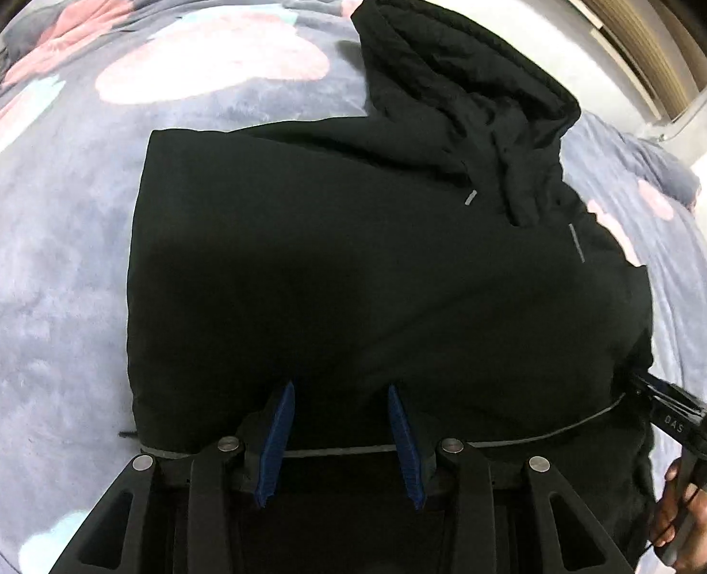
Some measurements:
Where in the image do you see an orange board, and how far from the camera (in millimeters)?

No orange board in view.

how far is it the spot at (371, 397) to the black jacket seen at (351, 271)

Approx. 57mm.

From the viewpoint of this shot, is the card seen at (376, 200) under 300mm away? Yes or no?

Not found.

